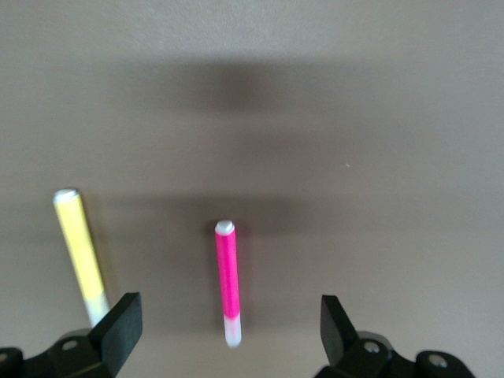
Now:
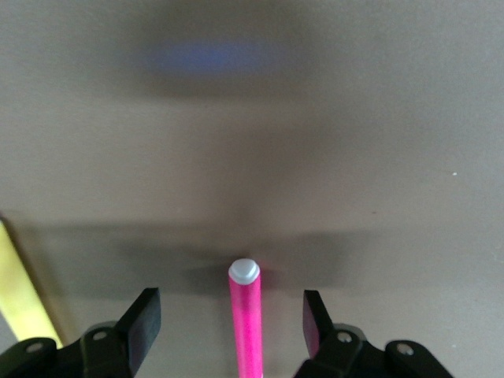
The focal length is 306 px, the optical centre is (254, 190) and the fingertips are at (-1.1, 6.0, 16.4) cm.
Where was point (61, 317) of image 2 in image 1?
[105, 267]
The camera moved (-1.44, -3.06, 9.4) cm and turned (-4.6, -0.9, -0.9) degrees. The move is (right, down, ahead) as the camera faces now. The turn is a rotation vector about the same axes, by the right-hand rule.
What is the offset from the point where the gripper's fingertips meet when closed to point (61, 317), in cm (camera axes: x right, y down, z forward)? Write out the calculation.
Same point in image 1: (105, 267)
Lens distortion: small
Without the rotation = (105, 267) rotated by (4.6, 0.9, 0.9) degrees = (112, 239)
Disparity in y = 239 - 317 = -78 px
Pixels from centre = 239 - 190 = 49 px
Depth = (focal length × move down - pixels from centre × move ahead) / disparity = (306 × (-3.06) - 49 × 9.4) / (-78) = (-936.36 - 460.6) / (-78) = -1396.96 / (-78) = 17.9 cm
Right of the camera ≈ -11.4 cm
Down from the camera ≈ 7.6 cm
From the fingertips = (right, down, depth) - fingertips = (-11.4, 7.6, 17.9) - (-1.1, 6.0, 16.4) = (-10.3, 1.6, 1.5) cm
Between the fingers? no
